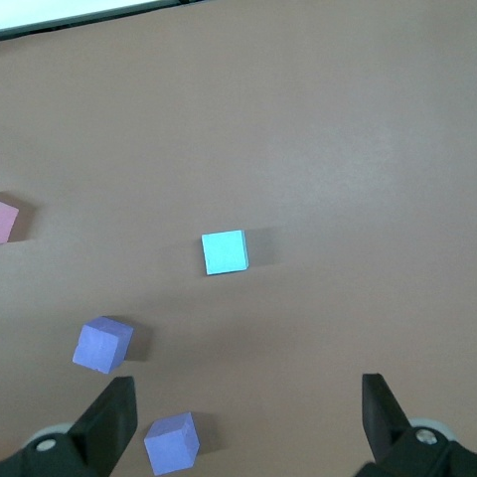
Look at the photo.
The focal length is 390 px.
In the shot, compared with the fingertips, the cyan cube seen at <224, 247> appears higher.
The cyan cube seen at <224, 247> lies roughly 411 millimeters from the fingertips.
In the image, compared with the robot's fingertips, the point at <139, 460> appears lower.
